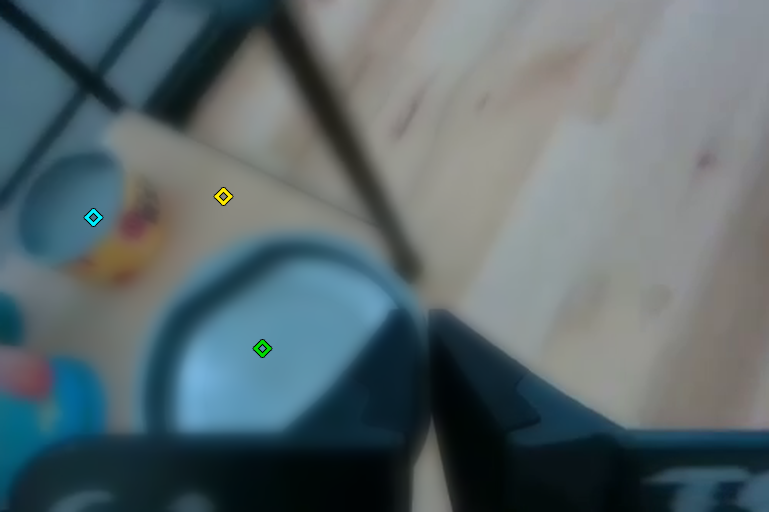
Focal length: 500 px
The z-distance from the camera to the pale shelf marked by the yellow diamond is 264 mm.
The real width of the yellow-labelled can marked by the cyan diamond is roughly 72 mm.
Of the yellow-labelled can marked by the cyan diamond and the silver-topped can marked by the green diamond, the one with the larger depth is the yellow-labelled can.
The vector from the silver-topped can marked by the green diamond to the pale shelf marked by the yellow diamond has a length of 167 mm.
